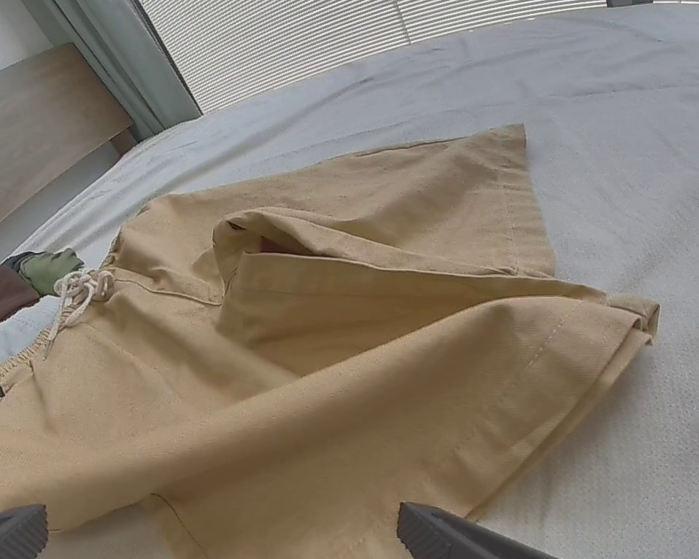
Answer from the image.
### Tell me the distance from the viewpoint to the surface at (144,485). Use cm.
Somewhere near 11.6 cm.

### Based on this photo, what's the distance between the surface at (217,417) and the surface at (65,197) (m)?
About 1.206 m, straight-line.

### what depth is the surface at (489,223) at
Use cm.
About 24.2 cm.

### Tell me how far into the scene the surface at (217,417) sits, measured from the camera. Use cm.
About 12.5 cm from the camera.

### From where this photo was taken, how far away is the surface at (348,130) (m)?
The surface at (348,130) sits about 0.479 m away.

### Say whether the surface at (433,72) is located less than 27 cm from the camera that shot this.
no

